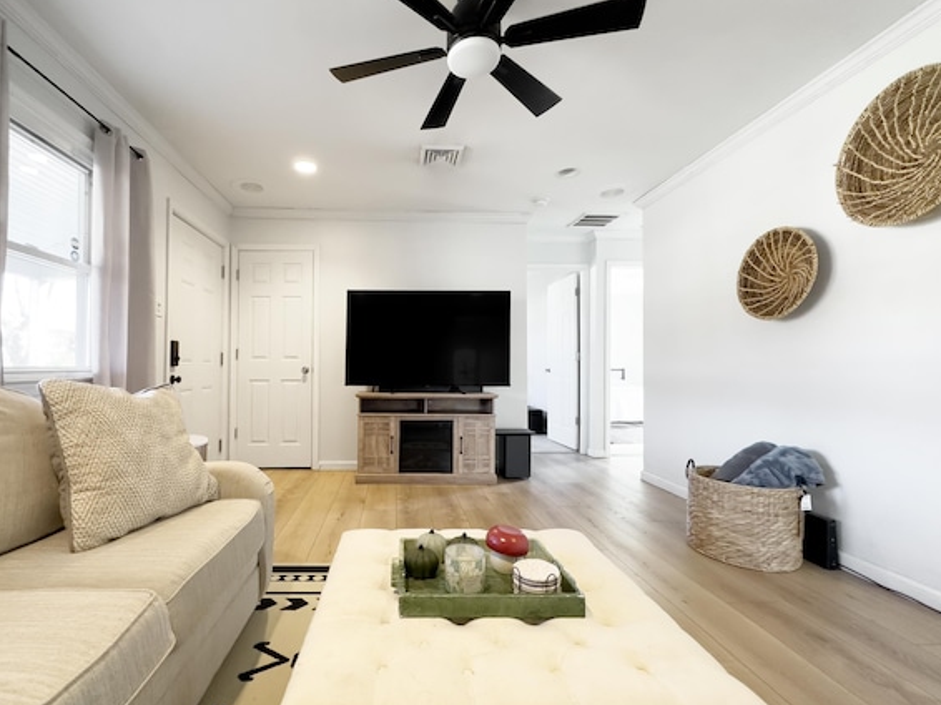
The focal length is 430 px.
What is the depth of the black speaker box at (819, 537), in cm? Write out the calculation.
Opposite edges: (821, 514), (821, 567)
Physical size ≈ 25.4 cm
Size in pixels = 567 - 514 = 53 px
Depth = focal length * physical size / size in pixels = 430 * 25.4 / 53 = 206.1 cm
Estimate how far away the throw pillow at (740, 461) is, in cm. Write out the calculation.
Opposite edges: (717, 480), (766, 441)
Physical size ≈ 33.5 cm
Size in pixels = sqrt((766 - 717)^2 + (480 - 441)^2) = 63 px
Depth = focal length * physical size / size in pixels = 430 * 33.5 / 63 = 228.7 cm
